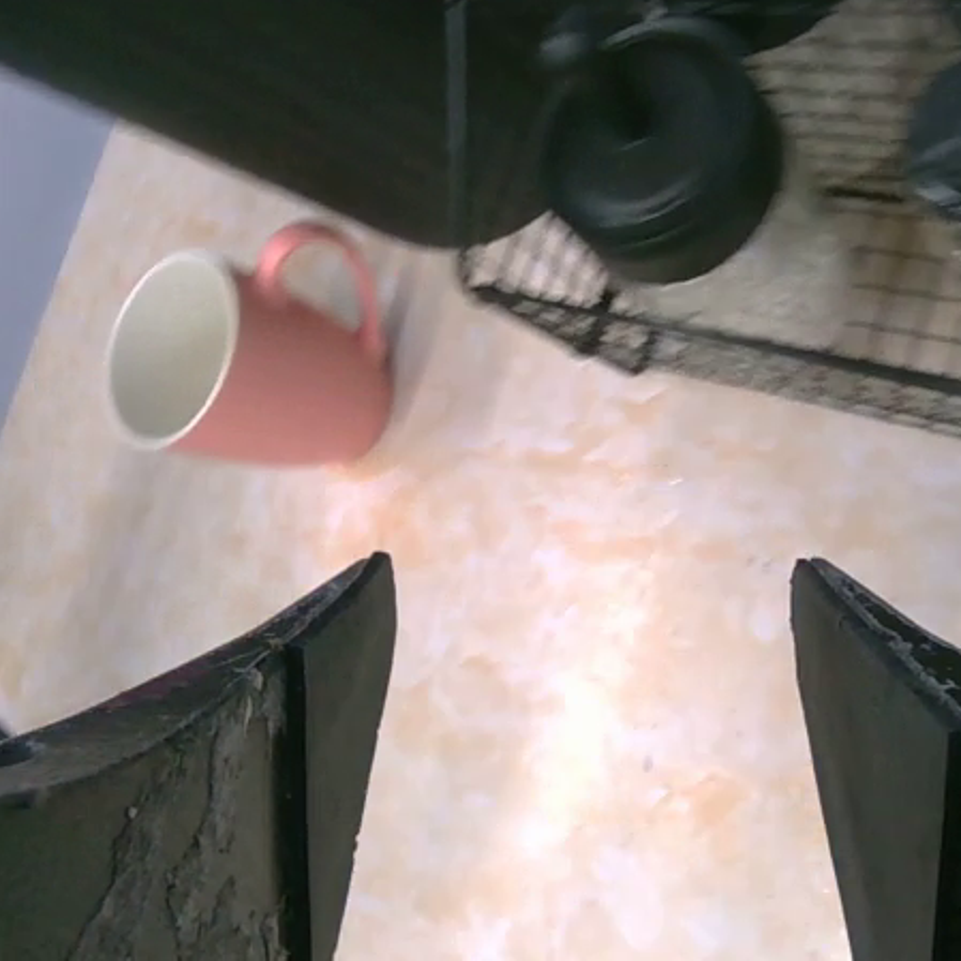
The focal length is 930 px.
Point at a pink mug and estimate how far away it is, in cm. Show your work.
Position in the image: (247, 382)
Opposite edges: (107, 371), (385, 334)
Apparent size = sqrt((385 - 107)**2 + (371 - 334)**2) = 280 px
Actual size ~ 11.7 cm
Depth = focal length * actual size / apparent size = 930 * 11.7 / 280 = 38.9 cm
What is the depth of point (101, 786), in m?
0.06
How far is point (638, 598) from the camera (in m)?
0.36
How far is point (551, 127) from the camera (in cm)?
23.7
